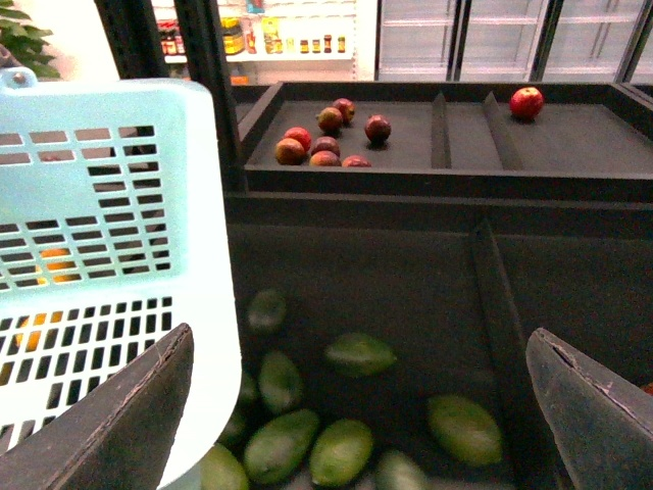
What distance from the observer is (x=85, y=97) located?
0.29m

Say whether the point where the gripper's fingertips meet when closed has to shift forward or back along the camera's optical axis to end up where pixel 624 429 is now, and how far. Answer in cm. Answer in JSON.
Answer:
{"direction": "back", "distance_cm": 2.9}

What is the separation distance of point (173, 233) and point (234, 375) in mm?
246

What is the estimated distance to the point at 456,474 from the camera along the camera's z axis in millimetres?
447

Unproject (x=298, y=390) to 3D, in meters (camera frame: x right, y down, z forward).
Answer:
(-0.035, 0.170, 0.492)

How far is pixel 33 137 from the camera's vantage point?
0.30 metres

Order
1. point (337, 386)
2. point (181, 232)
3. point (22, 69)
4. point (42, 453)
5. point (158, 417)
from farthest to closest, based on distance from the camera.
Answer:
1. point (337, 386)
2. point (181, 232)
3. point (22, 69)
4. point (158, 417)
5. point (42, 453)

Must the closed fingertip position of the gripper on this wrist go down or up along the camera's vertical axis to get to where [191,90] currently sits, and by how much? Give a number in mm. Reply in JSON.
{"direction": "up", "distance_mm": 141}

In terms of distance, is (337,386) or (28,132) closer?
(28,132)

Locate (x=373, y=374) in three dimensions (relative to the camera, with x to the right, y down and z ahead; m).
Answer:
(0.064, 0.169, 0.552)

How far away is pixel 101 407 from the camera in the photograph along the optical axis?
7.0cm

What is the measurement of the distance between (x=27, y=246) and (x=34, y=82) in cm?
13.9

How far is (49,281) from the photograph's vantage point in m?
0.37

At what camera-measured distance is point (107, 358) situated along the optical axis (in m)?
0.34

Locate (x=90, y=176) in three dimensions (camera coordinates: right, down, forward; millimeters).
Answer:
(-191, -60, 325)

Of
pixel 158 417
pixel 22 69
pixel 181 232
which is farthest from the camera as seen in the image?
pixel 181 232

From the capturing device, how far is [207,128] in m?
0.26

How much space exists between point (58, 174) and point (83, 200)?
27 mm

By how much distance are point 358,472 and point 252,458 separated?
11.5cm

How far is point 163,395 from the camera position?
0.08m

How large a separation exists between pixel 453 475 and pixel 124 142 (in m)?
0.47

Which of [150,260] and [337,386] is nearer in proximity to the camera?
[150,260]

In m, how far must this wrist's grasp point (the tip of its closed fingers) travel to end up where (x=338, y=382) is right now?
0.47

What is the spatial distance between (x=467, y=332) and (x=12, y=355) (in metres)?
0.57

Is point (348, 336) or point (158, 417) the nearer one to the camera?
point (158, 417)

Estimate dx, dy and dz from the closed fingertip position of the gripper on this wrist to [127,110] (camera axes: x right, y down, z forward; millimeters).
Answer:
(-157, -127, 201)

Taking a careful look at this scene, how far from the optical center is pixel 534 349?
0.10 metres
